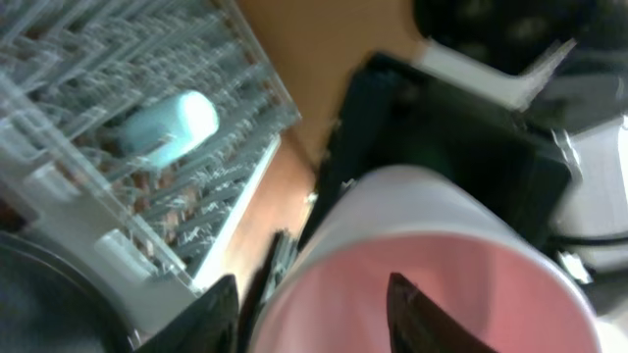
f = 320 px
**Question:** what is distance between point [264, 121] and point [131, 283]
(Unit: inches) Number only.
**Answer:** 16.4

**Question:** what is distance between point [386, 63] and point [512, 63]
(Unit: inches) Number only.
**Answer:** 2.1

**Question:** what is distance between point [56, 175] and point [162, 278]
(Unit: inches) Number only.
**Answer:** 4.8

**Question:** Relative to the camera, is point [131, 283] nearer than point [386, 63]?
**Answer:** No

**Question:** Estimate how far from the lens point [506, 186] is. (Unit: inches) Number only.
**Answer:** 5.6

